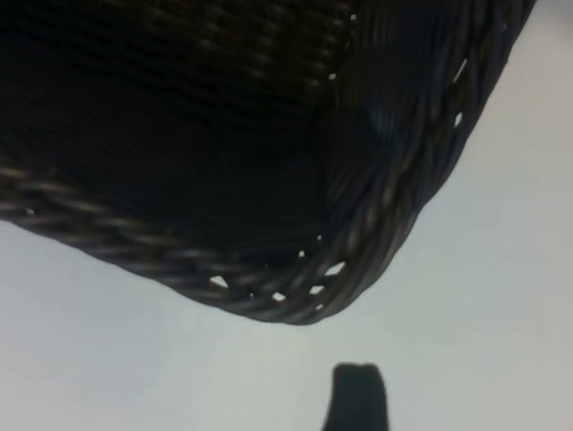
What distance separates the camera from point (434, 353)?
29.0 cm

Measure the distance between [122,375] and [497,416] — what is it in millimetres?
176

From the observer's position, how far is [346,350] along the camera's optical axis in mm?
294

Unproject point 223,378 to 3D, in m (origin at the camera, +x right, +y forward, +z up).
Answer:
(-0.030, 0.302, -0.077)

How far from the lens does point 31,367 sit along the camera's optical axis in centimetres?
31.4

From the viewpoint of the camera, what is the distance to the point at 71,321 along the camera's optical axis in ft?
1.016

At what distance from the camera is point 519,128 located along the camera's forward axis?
0.914 ft

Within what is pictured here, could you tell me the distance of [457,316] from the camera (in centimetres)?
28.7

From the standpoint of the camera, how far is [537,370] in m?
0.284

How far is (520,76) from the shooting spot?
10.89 inches

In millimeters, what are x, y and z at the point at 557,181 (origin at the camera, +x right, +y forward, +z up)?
(117, 278, 15)

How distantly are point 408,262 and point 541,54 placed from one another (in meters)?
0.106

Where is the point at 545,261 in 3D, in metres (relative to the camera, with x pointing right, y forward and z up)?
(0.113, 0.281, -0.020)

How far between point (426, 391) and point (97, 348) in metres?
0.157

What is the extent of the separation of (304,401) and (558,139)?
163 mm

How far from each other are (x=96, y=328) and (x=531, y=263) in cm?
20.4

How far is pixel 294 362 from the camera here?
0.977 feet

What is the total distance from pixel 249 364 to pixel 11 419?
12.4 cm
